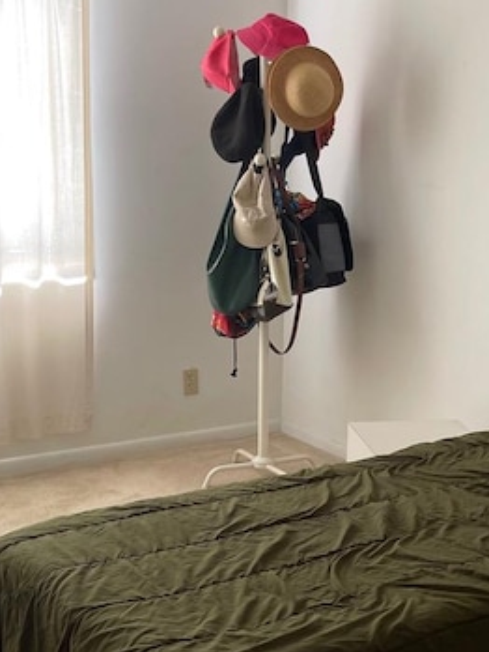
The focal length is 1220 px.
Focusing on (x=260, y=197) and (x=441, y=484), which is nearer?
(x=441, y=484)

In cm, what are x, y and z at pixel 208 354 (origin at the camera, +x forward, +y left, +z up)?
(528, 15, -12)

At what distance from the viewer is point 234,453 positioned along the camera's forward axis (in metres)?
5.12

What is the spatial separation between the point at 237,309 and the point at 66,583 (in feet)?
6.71

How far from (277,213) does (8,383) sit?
4.13ft

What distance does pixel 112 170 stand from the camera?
494 cm

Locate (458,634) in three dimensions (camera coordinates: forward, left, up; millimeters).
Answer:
(2402, -429, -621)

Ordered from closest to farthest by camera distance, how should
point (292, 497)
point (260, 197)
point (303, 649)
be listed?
1. point (303, 649)
2. point (292, 497)
3. point (260, 197)

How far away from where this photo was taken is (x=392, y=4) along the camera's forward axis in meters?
4.56

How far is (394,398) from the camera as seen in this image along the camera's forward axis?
15.5 feet

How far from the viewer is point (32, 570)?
2.70m

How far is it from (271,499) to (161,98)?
235 cm

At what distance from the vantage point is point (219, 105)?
16.8ft

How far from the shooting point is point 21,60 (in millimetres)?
4630

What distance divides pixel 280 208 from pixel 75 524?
182 centimetres

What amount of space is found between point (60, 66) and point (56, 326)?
98 cm

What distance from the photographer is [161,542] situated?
2851 millimetres

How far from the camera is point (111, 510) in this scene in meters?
3.08

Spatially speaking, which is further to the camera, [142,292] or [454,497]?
[142,292]

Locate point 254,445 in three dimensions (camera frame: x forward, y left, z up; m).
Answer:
(5.32, -0.05, -0.52)

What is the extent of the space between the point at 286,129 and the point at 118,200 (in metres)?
0.73

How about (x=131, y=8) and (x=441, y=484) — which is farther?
(x=131, y=8)

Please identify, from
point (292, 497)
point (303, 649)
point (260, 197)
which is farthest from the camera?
point (260, 197)
